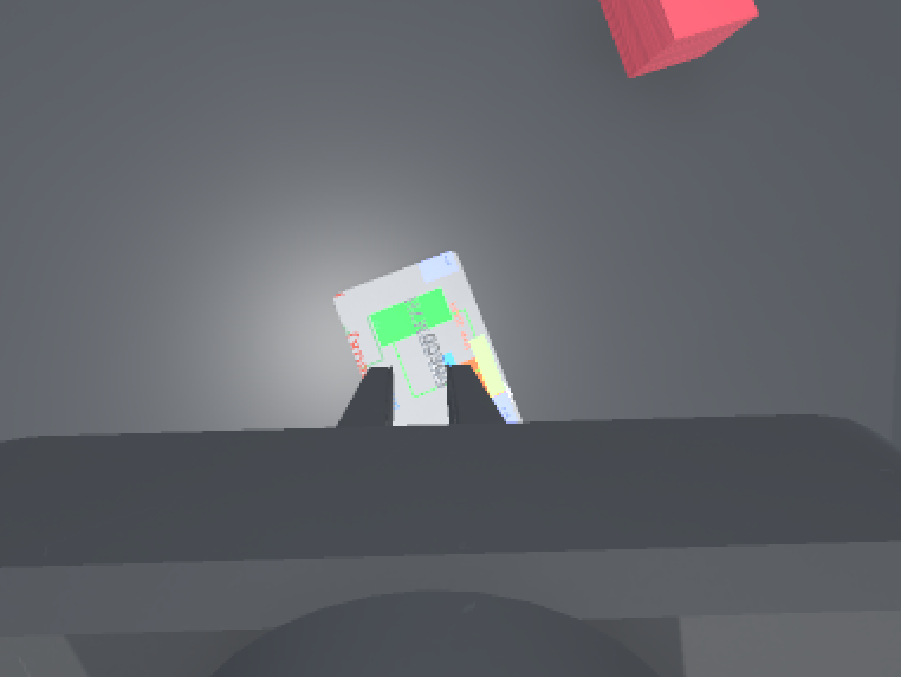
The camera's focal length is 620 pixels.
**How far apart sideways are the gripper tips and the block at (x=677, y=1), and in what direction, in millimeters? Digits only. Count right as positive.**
+101

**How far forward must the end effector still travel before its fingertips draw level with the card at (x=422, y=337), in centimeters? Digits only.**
8.1

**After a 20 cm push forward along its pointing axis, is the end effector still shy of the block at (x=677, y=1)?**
No.

